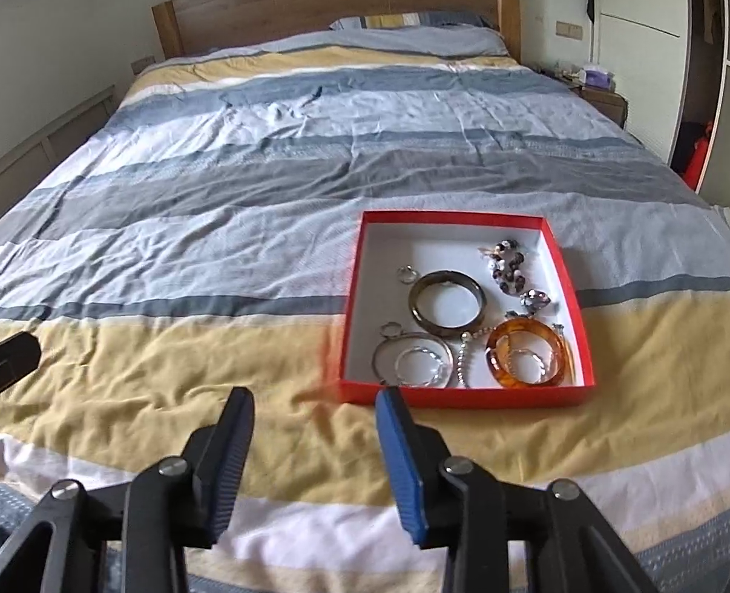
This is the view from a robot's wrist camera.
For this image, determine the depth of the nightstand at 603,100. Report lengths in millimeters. Looks like 1341 mm.
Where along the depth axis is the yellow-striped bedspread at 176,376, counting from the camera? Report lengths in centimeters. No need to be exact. Roughly 30 cm.
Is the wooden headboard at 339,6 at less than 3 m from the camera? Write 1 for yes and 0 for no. 1
